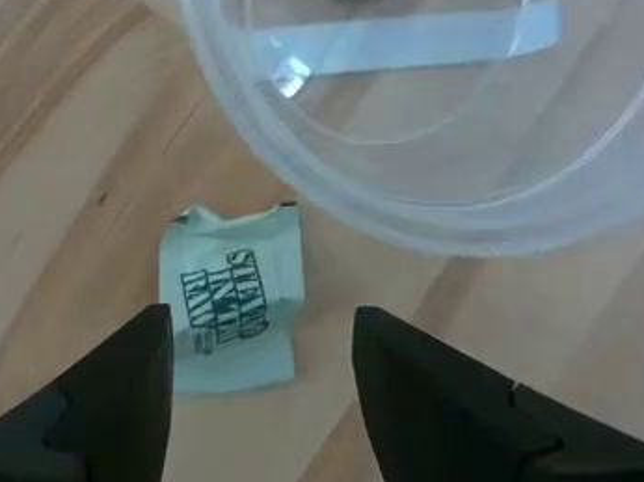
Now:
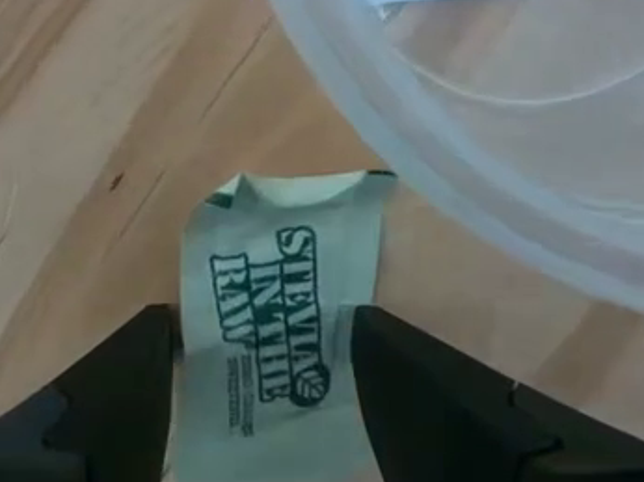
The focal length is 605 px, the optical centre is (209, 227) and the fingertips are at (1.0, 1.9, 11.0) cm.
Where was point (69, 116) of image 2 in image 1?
[69, 151]
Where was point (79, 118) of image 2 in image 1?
[76, 153]
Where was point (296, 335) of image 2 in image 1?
[247, 317]
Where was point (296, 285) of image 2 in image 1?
[245, 283]
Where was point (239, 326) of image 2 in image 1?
[202, 315]
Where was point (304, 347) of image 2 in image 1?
[254, 324]
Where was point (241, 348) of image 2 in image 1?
[204, 329]
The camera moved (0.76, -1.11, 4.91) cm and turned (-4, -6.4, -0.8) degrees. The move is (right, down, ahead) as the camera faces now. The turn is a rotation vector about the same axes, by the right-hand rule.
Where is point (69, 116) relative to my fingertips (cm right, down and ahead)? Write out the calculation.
Same point in image 1: (69, 151)
Lens distortion: small
Corrected for the turn = (69, 151) rotated by (4, 6.4, 0.8) degrees = (139, 108)
Parallax in x = 139 - 69 = 70 px
Pixels from centre = 139 - 209 = -70 px
Depth = (focal length * move right - pixels from centre * move ahead) / parallax = (605 * 0.76 - (-70) * 4.91) / 70 = (459.8 - (-343.7)) / 70 = 803.5 / 70 = 11.5 cm
Right of the camera = (x - centre x) * depth / focal length = (69 - 209) * 11.5 / 605 = -2.7 cm
Down from the camera = (y - centre y) * depth / focal length = (116 - 227) * 11.5 / 605 = -2.1 cm
Offset = (right, down, depth) - fingertips = (-2.7, -2.1, 11.5) - (1.0, 1.9, 11.0) = (-3.7, -4.0, 0.5) cm
Is that point where the fingertips would close? no
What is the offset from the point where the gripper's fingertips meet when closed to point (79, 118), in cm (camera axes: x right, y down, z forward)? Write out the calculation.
Same point in image 1: (76, 153)
Lens distortion: small
Corrected for the turn = (76, 153) rotated by (4, 6.4, 0.8) degrees = (146, 110)
Parallax in x = 146 - 79 = 67 px
Pixels from centre = 146 - 209 = -63 px
Depth = (focal length * move right - pixels from centre * move ahead) / parallax = (605 * 0.76 - (-63) * 4.91) / 67 = (459.8 - (-309.33)) / 67 = 769.13 / 67 = 11.5 cm
Right of the camera = (x - centre x) * depth / focal length = (79 - 209) * 11.5 / 605 = -2.5 cm
Down from the camera = (y - centre y) * depth / focal length = (118 - 227) * 11.5 / 605 = -2.1 cm
Offset = (right, down, depth) - fingertips = (-2.5, -2.1, 11.5) - (1.0, 1.9, 11.0) = (-3.5, -4.0, 0.5) cm
Is that point where the fingertips would close? no
